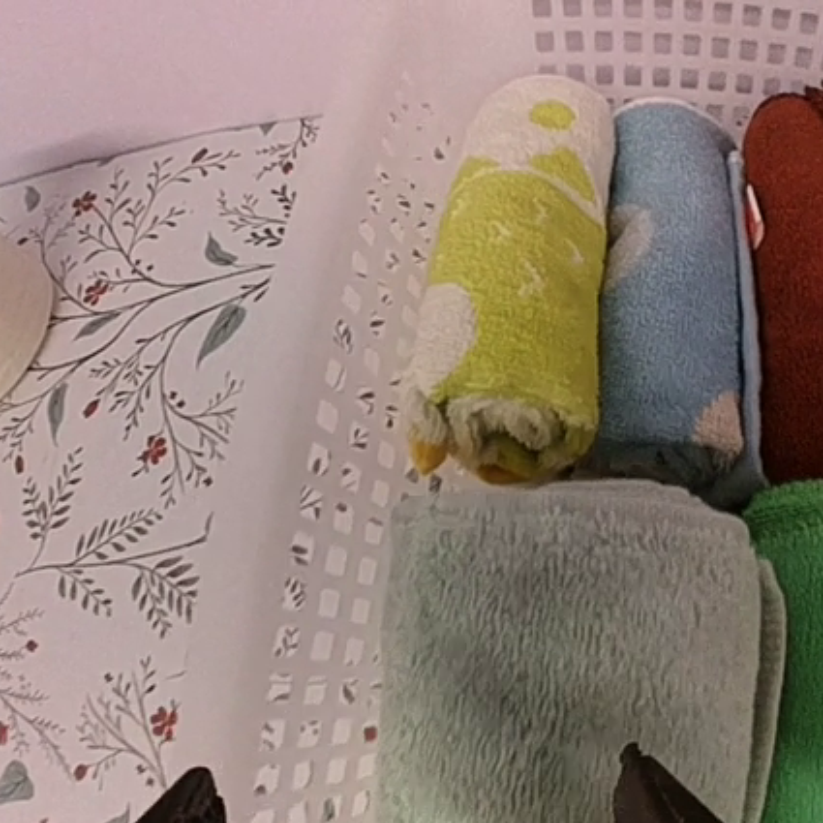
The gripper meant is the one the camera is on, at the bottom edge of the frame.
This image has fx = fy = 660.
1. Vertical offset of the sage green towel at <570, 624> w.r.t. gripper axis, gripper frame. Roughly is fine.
Up: 15 millimetres
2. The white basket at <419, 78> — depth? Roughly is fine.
184 millimetres
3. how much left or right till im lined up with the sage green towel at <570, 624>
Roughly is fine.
Right: 26 millimetres
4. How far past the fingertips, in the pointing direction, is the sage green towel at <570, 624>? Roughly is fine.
24 millimetres
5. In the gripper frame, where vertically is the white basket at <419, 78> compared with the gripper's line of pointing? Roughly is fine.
Up: 118 millimetres
